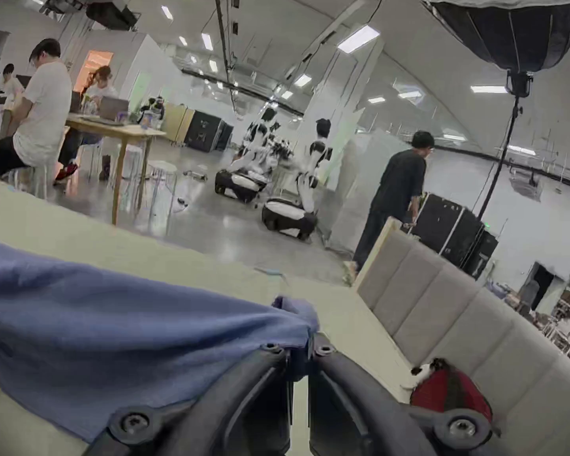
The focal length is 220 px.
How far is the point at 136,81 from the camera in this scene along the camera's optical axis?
4660 millimetres

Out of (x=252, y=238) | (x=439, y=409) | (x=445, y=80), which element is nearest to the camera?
(x=439, y=409)

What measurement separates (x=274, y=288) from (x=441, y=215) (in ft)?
12.405

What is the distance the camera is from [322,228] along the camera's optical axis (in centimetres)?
327.6

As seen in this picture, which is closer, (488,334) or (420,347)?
(488,334)

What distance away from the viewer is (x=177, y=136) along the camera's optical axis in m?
6.390

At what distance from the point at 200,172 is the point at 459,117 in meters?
7.966

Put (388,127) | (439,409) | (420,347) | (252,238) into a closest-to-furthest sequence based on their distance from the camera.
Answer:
(439,409)
(420,347)
(252,238)
(388,127)

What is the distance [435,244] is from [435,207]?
2.347 feet

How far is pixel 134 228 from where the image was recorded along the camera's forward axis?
1.610m

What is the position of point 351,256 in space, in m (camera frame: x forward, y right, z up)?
(3.053, 0.932, -0.402)

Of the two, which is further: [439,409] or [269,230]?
[269,230]

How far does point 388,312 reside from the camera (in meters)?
0.756

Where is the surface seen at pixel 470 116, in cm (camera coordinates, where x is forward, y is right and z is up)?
(484.1, 567.7, 360.7)

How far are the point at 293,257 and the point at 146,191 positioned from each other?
1.810 m

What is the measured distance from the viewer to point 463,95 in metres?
4.236

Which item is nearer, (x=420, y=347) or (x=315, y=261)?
(x=420, y=347)

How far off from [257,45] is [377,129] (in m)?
6.245

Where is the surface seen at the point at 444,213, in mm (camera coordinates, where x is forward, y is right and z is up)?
(3263, 2761, 277)

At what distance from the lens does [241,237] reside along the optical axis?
7.480ft

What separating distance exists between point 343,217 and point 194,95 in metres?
7.036

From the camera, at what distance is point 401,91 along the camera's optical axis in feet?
18.689

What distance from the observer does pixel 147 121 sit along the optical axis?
62.53 inches
